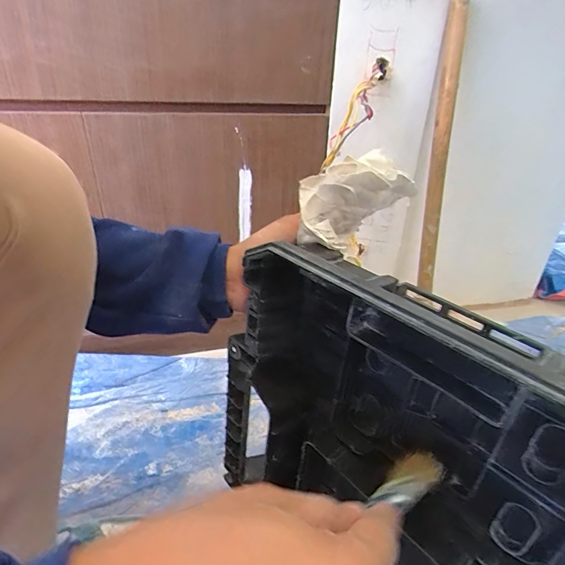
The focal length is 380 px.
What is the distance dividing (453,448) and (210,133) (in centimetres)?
56.0

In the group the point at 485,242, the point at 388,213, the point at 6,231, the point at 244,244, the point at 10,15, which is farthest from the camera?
the point at 485,242

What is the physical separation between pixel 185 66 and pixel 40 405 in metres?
0.500

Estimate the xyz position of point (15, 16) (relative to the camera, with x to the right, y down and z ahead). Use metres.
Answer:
(-0.352, -0.350, 0.498)

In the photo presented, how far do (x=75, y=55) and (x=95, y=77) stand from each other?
0.034 metres

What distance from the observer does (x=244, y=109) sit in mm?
613

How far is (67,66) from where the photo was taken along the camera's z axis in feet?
1.757

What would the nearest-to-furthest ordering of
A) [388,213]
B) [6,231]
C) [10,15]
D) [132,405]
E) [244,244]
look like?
[6,231], [244,244], [10,15], [132,405], [388,213]

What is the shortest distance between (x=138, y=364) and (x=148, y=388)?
58 mm

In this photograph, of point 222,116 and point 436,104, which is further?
point 436,104

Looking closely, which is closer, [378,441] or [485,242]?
[378,441]

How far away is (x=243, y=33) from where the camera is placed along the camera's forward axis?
1.747 ft

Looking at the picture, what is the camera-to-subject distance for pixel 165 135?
606 mm

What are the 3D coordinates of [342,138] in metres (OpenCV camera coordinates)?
(0.097, -0.231, 0.608)

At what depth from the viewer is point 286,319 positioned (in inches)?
13.12

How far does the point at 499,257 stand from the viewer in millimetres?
1445

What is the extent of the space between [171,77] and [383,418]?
548 mm

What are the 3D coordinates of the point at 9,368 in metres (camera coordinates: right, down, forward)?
(-0.170, 0.054, 0.235)

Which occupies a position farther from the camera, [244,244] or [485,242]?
[485,242]

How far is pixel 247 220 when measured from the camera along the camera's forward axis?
2.339 ft

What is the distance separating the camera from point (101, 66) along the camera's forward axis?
1.787 ft

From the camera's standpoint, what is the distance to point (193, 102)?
58.9 centimetres

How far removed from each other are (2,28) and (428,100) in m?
0.692
